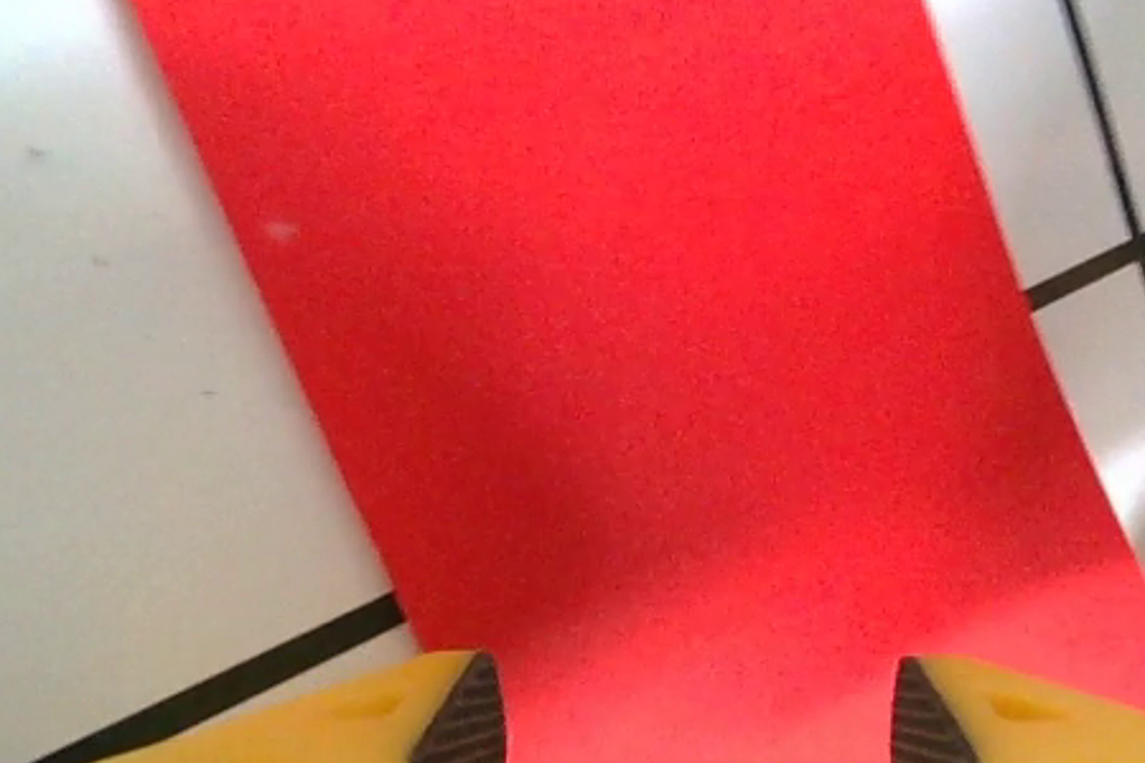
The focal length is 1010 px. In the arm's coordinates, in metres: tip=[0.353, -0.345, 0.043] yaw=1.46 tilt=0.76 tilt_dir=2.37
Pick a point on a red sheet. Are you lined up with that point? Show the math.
Red sheet: pixel (538, 29)
Going straight down, the gripper lands at: (561, 642)
Offset right in the image ≈ -0.005 m
Offset up in the image ≈ 0.075 m
Image right, in the arm's axes = (cos(yaw), sin(yaw)) = (cos(1.46), sin(1.46)) = (0.111, 0.994)
Image up, in the arm's axes = (-sin(yaw), cos(yaw)) = (-0.994, 0.111)
Move = offset right · image right + offset up · image up = -0.005 · (0.111, 0.994) + 0.075 · (-0.994, 0.111) = (-0.075, 0.003) m
Target = tip + move = (0.353, -0.345) + (-0.075, 0.003) = (0.278, -0.342) m
Length of the move = √((-0.075)² + 0.003²) = 0.075 m
Lined up (within 0.02 m)? 0.075 ≥ 0.02, so no
